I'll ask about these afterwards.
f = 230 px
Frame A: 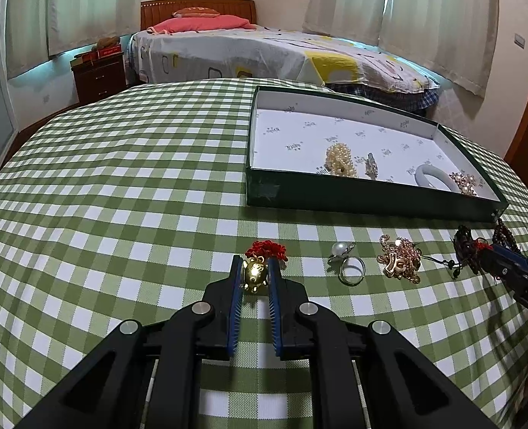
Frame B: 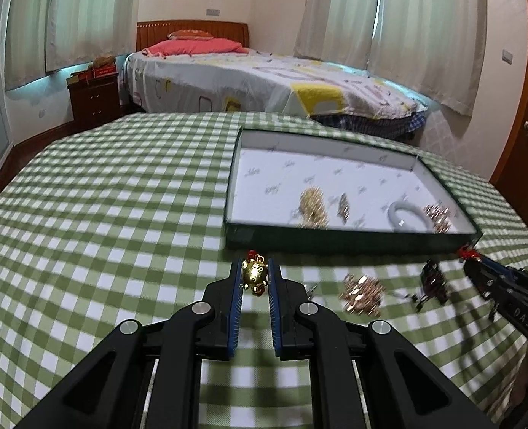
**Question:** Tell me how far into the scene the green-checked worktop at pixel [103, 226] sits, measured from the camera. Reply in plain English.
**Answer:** I'd say 203 mm.

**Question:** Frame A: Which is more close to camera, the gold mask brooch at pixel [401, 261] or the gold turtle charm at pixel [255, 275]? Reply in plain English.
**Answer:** Pretty sure it's the gold turtle charm.

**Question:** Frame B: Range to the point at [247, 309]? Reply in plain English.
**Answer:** Depth: 166 mm.

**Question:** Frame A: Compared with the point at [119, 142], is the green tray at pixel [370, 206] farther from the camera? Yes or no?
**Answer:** No

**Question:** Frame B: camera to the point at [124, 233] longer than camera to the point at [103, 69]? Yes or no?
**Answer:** No

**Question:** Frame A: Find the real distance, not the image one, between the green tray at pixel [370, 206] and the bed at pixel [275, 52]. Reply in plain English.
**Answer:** That's roughly 548 mm.

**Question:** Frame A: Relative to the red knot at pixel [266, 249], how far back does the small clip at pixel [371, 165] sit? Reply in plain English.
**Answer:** I'd say 85 mm.

